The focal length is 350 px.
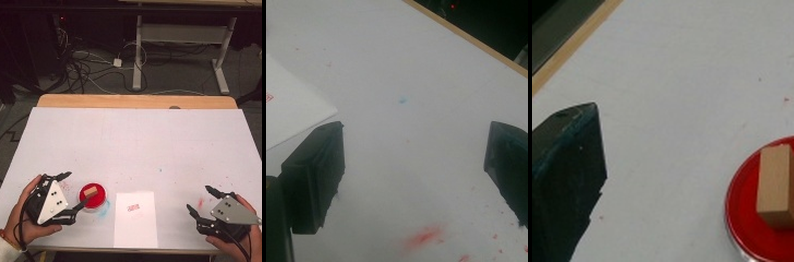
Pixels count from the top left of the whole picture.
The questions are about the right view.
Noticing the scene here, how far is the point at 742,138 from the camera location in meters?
0.230

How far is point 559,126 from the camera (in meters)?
0.091

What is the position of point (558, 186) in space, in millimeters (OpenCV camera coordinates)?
(-23, 12, 81)

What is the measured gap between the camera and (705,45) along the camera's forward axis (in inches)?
12.52

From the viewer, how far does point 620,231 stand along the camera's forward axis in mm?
238

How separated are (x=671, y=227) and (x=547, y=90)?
0.915 ft

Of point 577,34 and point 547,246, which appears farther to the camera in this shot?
point 577,34

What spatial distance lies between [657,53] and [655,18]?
0.070 m

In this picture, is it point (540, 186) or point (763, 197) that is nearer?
point (540, 186)

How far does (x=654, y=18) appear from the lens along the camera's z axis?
0.404 metres

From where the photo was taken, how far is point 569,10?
1777 millimetres

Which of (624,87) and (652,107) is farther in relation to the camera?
(624,87)

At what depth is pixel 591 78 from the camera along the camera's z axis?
0.392 metres

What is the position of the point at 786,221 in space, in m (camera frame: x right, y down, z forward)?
(0.057, 0.041, 0.151)

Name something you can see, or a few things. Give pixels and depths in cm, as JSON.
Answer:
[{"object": "wooden stamp block", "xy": [777, 187], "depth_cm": 15.1}]

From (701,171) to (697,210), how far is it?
2.8cm

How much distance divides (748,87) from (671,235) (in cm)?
12.2

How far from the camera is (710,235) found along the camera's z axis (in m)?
0.199
